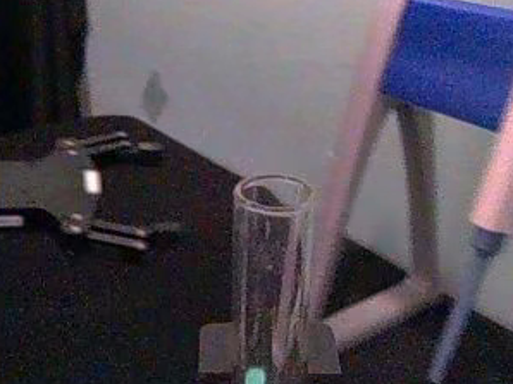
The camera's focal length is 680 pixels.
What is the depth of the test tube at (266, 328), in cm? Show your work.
Physical span ~ 1.4 cm
Endpoints: (237, 327), (304, 330)
Span in pixels = sqrt((304 - 237)**2 + (330 - 327)**2) = 67 px
Distance = focal length * physical span / span in pixels = 680 * 1.4 / 67 = 14.2 cm
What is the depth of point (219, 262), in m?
0.629
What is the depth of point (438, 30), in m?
0.417
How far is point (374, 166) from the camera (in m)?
0.639
